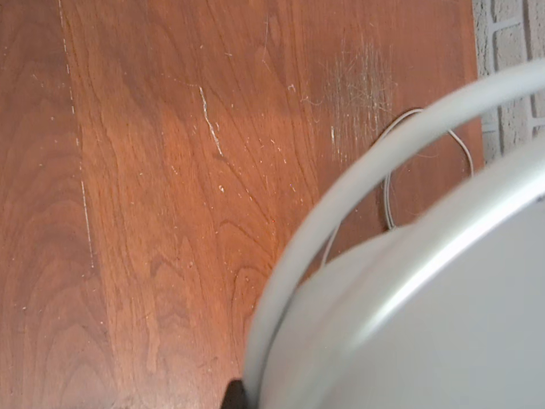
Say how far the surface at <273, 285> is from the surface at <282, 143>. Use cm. 27.3 centimetres
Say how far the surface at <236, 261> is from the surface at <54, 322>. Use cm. 13.7 centimetres
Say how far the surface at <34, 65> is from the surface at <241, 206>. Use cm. 17.5 centimetres
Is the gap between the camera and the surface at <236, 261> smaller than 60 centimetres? yes
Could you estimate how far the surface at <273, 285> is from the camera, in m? 0.088 metres
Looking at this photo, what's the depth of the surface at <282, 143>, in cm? 35.2 centimetres
